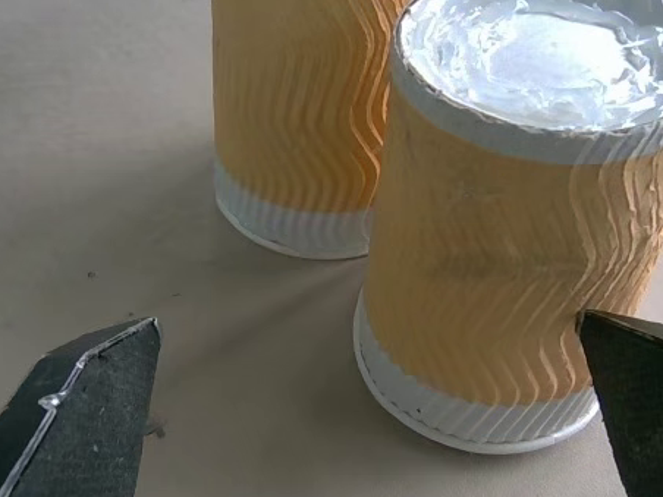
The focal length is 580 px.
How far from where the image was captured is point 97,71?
0.759 feet

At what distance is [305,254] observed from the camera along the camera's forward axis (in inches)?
6.87

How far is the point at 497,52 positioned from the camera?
10.4 cm

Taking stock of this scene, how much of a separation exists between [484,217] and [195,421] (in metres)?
0.09

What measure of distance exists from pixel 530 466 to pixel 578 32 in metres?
0.10

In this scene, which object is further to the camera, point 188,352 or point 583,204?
point 188,352

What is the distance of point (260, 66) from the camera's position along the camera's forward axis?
5.55 inches

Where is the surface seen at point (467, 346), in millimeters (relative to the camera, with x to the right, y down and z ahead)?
(27, 20, 117)

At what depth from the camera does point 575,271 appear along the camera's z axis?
0.10m

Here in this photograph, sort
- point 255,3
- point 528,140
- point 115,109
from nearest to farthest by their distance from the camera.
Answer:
1. point 528,140
2. point 255,3
3. point 115,109

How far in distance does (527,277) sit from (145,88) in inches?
6.88

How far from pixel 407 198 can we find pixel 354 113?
0.04 metres

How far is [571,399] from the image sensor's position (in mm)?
127

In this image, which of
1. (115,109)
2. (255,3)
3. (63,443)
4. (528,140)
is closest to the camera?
(63,443)

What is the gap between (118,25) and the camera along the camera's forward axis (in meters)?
0.25

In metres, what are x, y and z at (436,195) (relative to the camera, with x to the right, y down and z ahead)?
(0.019, -0.009, 0.103)

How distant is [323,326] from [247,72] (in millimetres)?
70

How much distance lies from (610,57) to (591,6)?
1.6cm

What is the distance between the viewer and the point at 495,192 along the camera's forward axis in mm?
97

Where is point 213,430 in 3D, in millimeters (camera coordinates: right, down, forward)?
(-29, 45, 140)

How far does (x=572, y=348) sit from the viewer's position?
0.11 m

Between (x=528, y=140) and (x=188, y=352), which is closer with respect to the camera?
(x=528, y=140)

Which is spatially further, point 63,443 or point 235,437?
point 235,437
